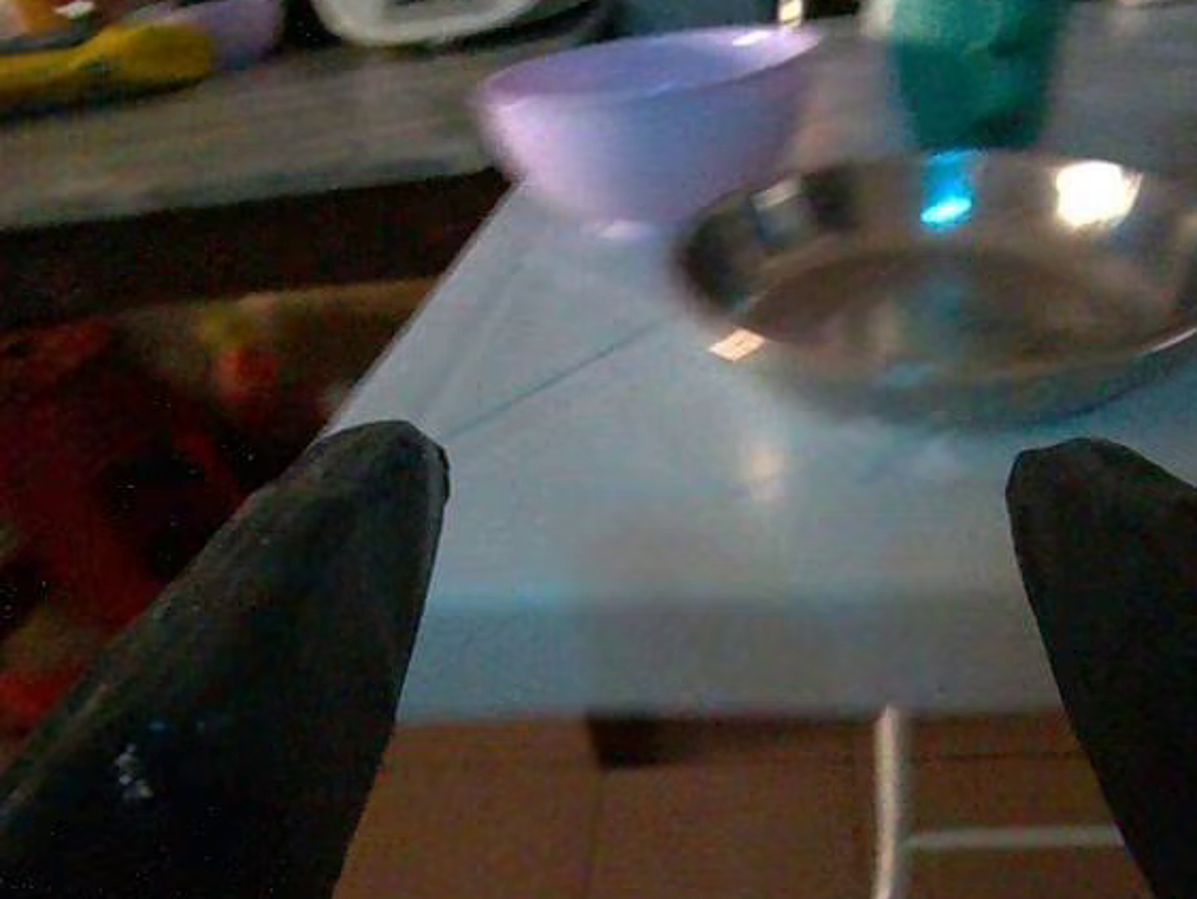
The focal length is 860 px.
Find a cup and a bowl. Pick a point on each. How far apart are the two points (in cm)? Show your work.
Cup: at (963, 7), depth ≈ 32.0 cm
Bowl: at (963, 286), depth ≈ 27.7 cm
Gap across the image ≈ 11.2 cm
Depth gap = 32.0 - 27.7 = 4.3 cm
Total distance = √(gap across the image² + depth gap²) = √(11.2² + 4.3²) = 12.0 cm
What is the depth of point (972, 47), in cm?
32.3
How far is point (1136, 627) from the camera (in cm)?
7.6
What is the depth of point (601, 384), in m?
0.259
